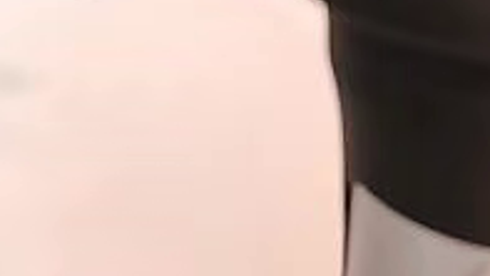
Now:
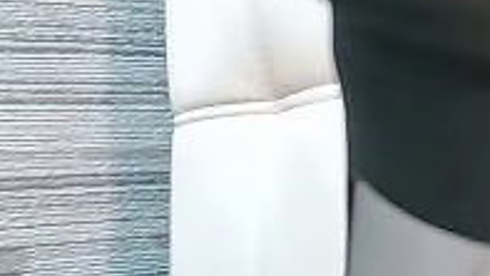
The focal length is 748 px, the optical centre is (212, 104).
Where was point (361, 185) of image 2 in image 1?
on the gripper
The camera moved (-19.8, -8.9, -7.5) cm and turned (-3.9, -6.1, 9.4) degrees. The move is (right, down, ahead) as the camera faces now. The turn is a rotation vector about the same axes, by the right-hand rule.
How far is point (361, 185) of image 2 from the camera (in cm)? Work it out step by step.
Same point in image 1: it moves with the camera, so can't triangulate
Depth by eye ≈ 7.2 cm
